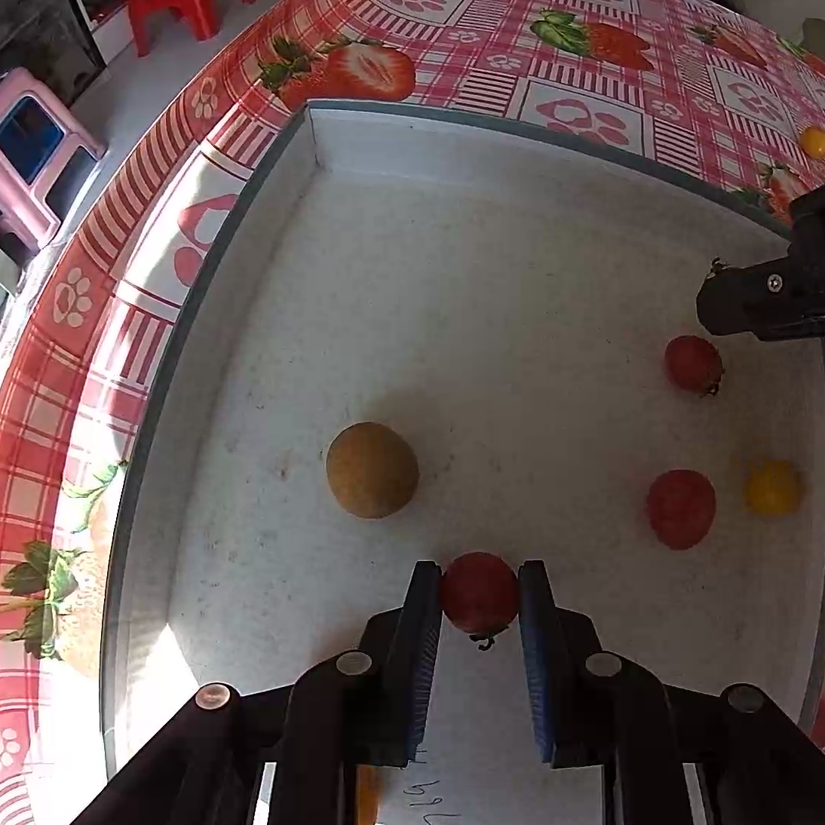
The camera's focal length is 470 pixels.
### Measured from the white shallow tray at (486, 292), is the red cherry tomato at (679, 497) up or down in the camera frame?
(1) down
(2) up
1

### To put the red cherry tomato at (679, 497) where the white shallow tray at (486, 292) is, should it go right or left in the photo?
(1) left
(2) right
1

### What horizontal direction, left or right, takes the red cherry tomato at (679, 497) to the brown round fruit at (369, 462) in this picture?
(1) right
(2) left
2

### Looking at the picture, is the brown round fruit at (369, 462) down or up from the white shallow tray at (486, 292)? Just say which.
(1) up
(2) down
2

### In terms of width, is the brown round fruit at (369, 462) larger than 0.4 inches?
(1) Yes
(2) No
1

